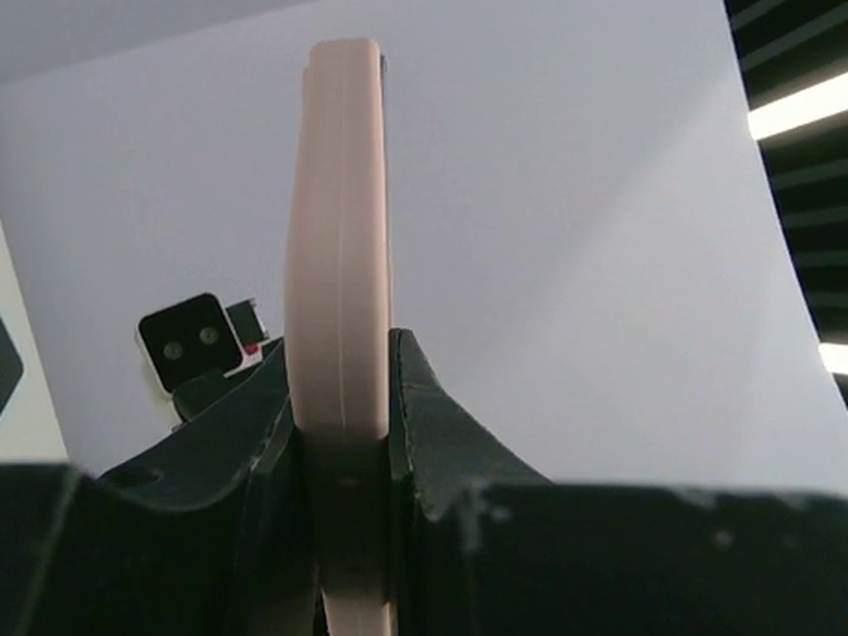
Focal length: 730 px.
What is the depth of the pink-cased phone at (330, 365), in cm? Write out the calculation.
Actual span: about 1.2 cm
Edges: (288, 366), (386, 364)
Span in pixels = sqrt((386 - 288)^2 + (366 - 364)^2) = 98 px
Distance from the camera = focal length * actual span / span in pixels = 730 * 1.2 / 98 = 8.9 cm
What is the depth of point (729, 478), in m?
0.912
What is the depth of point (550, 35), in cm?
92.0
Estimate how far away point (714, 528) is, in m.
0.033
